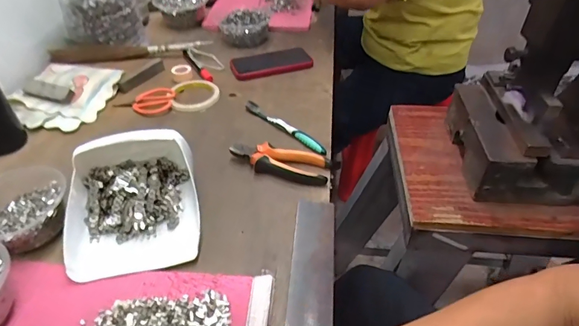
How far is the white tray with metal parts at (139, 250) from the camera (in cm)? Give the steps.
Edge pixels: (129, 131), (129, 274)
Real span parallel to the image plane ≈ 17.7 cm
Span in the image = 274 - 131 = 143 px
Focal length ≈ 390 px
Depth = focal length · real span / span in the image = 390 · 17.7 / 143 = 48.3 cm
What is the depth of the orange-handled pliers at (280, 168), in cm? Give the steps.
Edge pixels: (229, 152), (325, 176)
Real span parallel to the image plane ≈ 14.7 cm
Span in the image = √((325 - 229)² + (176 - 152)²) = 99 px
Depth = focal length · real span / span in the image = 390 · 14.7 / 99 = 57.9 cm
